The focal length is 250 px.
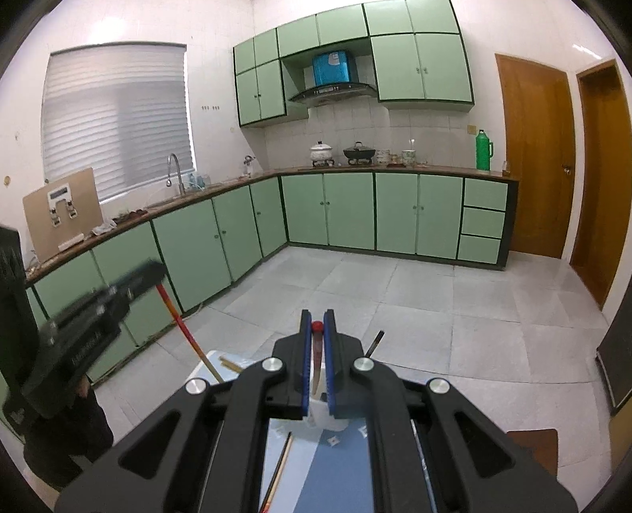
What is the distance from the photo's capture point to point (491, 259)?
1.66 m

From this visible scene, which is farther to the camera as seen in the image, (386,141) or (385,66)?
(386,141)

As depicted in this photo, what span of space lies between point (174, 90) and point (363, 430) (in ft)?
8.55

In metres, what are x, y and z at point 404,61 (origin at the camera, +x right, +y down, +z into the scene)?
(0.699, -1.551, 1.385)

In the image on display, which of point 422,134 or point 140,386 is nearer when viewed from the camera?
point 140,386

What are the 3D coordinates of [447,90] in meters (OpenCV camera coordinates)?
(1.007, -1.282, 1.349)

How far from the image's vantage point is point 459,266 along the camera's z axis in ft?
5.99

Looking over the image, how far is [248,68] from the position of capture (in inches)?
77.90

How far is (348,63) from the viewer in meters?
1.77

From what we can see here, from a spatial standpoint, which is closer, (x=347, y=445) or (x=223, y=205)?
(x=347, y=445)

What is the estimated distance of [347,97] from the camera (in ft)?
6.59

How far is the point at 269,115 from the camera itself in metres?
2.15

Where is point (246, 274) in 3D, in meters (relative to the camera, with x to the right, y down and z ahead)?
(-0.614, 0.158, 2.096)

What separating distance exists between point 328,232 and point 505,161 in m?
1.79

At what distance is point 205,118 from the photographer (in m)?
1.97

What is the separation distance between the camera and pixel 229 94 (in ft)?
6.97

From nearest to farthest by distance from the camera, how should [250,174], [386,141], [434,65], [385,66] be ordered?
[434,65] → [385,66] → [386,141] → [250,174]

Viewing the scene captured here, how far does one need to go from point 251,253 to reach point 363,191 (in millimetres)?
1089

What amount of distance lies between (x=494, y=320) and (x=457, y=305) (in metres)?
0.28

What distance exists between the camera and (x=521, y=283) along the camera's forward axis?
144.9 centimetres

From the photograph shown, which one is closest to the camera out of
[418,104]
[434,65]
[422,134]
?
[434,65]

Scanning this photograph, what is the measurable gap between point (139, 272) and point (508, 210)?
2103mm

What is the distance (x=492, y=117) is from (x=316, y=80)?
1726mm
